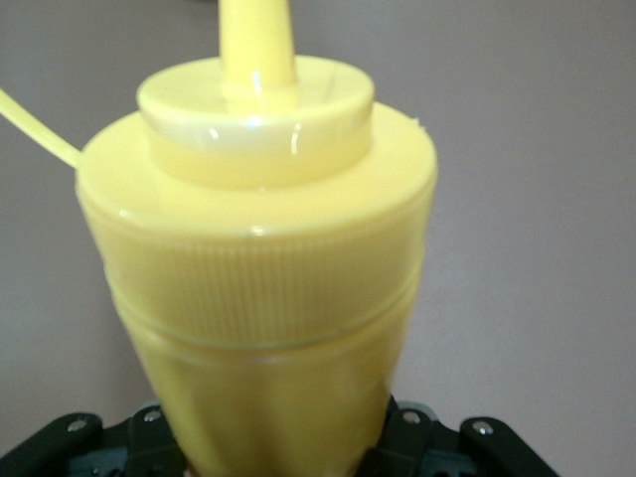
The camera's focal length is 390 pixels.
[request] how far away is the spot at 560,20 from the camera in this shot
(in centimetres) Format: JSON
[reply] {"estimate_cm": 39.4}
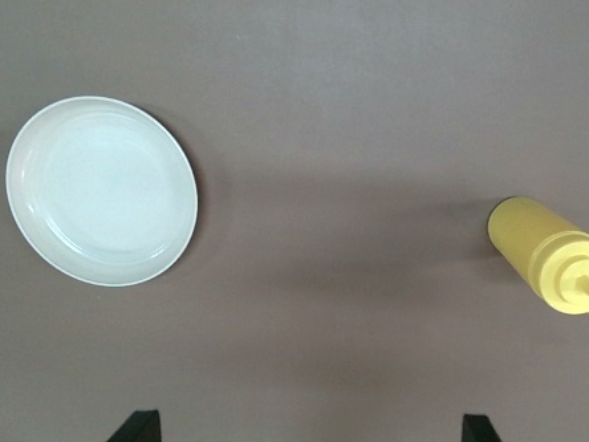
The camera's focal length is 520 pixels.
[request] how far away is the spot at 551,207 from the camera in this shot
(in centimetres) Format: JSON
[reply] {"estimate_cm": 52.1}
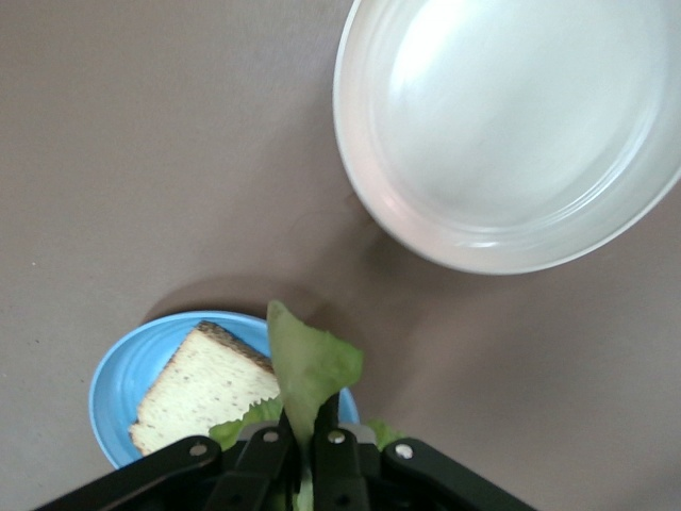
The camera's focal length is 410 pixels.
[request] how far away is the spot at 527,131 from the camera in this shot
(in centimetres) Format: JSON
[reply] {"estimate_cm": 23.8}
